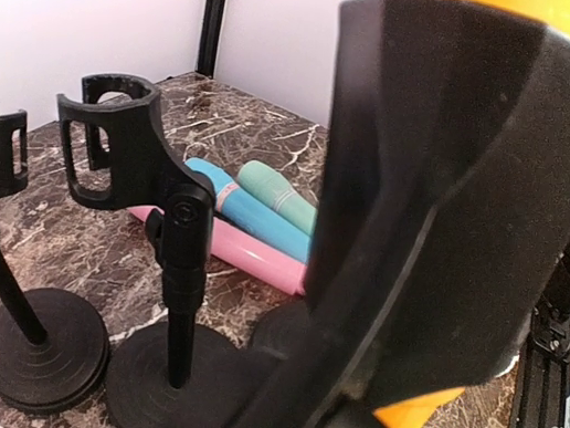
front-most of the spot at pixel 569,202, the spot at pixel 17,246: The spot at pixel 569,202
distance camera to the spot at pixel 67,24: 46.1 centimeters
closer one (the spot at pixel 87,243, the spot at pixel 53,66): The spot at pixel 87,243
